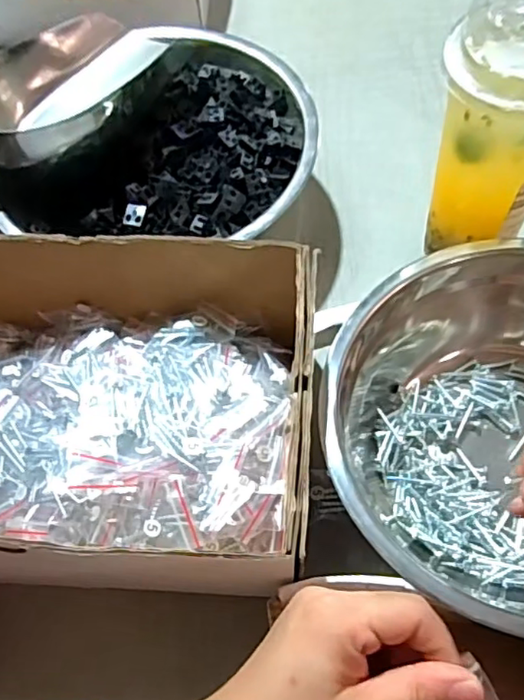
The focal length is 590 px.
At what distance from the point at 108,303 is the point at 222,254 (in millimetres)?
96

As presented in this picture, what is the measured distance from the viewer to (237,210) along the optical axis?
1.445 feet

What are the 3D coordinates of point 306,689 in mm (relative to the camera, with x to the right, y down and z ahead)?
(18, 137, 214)

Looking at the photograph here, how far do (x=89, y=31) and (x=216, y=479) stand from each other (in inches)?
14.77

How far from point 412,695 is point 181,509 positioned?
15.6 cm

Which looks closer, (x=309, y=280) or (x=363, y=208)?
(x=309, y=280)

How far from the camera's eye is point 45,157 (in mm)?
444

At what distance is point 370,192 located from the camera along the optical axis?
542mm

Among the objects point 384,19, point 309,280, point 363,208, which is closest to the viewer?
point 309,280

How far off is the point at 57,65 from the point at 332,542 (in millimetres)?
413

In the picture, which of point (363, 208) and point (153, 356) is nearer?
point (153, 356)

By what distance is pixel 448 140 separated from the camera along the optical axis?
415mm

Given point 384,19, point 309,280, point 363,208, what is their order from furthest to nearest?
point 384,19
point 363,208
point 309,280

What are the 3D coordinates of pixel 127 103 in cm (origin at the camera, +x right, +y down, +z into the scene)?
(-9.4, -16.3, 46.2)

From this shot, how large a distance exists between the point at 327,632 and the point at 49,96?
0.452 metres

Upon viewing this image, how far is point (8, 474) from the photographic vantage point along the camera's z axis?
1.199 feet

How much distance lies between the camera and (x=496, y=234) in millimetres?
433

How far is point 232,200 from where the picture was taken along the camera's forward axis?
44.1 cm

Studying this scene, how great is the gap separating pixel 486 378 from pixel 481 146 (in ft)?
0.486

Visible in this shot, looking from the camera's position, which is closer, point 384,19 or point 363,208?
point 363,208

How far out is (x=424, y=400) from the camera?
0.414 m

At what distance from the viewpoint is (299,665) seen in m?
0.220

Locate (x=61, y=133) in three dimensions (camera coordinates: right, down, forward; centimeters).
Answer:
(-13.4, -13.7, 43.8)
